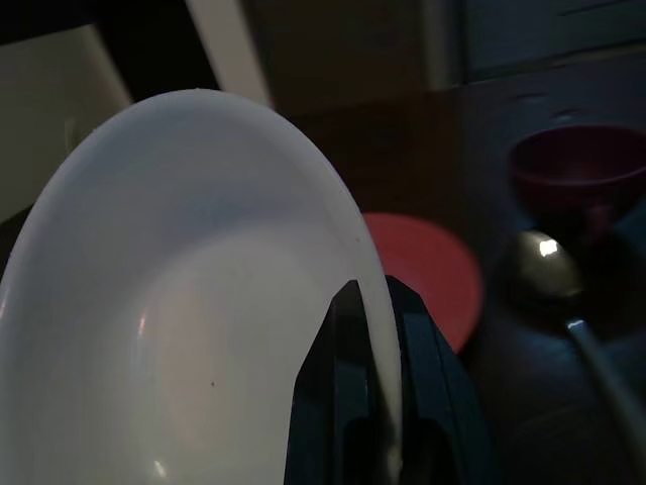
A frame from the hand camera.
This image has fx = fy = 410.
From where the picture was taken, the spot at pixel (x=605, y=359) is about 213 millimetres away.
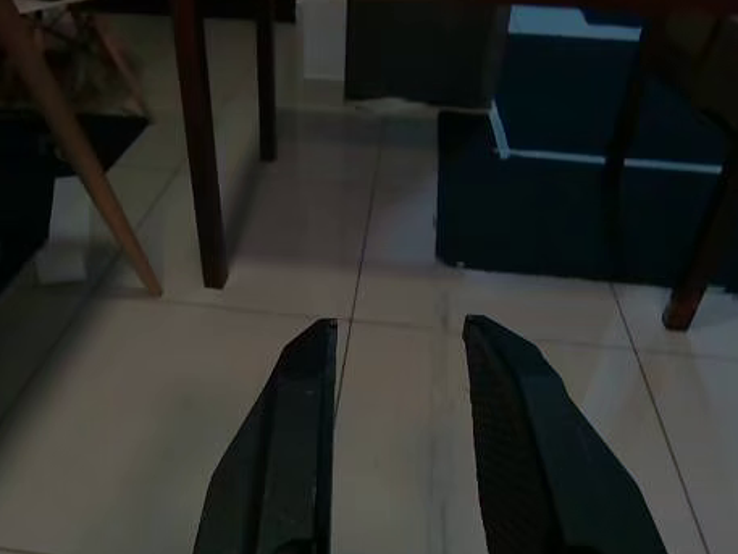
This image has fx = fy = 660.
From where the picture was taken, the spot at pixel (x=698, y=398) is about 1153 millimetres away.
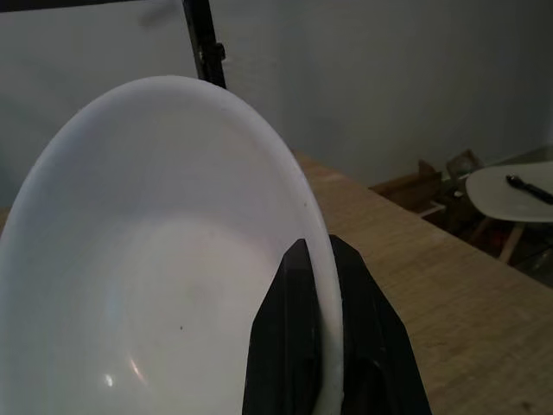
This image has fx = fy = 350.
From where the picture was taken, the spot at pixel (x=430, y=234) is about 301 millimetres away.
